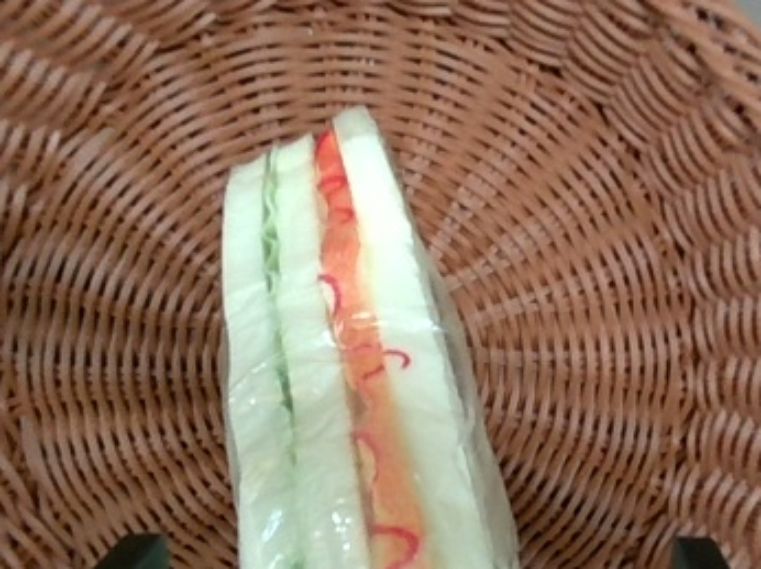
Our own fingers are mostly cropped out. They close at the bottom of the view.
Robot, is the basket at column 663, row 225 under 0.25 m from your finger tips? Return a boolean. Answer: true
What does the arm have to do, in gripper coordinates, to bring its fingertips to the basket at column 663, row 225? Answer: 0.068 m right, 0.051 m up, 0.119 m forward
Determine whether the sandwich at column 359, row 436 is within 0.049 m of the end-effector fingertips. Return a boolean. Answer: true
